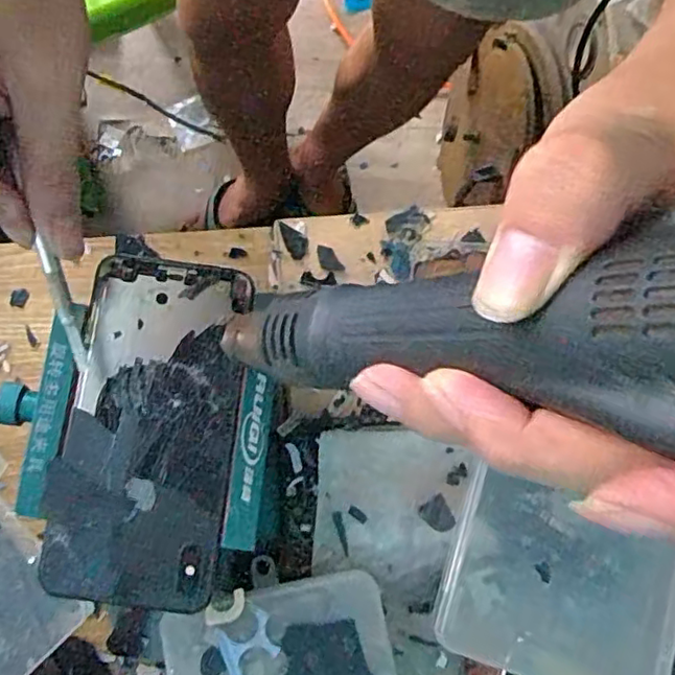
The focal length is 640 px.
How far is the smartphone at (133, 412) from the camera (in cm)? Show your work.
Edges: (167, 261), (119, 606)
True size parallel to the image plane ~ 15.8 cm
Size in pixels = sqrt((167 - 119)**2 + (606 - 261)**2) = 348 px
Distance = focal length * true size / size in pixels = 640 * 15.8 / 348 = 29.1 cm
